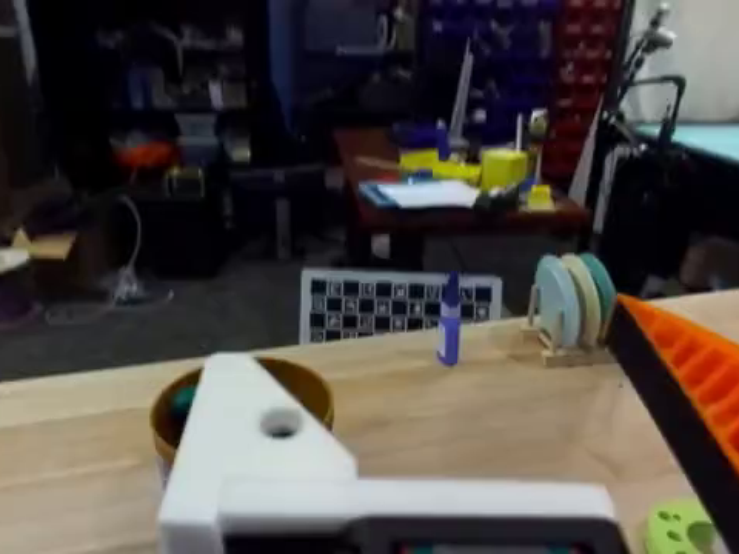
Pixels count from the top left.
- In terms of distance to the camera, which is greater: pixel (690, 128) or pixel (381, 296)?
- That would be pixel (690, 128).
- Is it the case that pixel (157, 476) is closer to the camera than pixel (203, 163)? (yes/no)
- Yes.
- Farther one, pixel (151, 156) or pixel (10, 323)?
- It's pixel (151, 156).
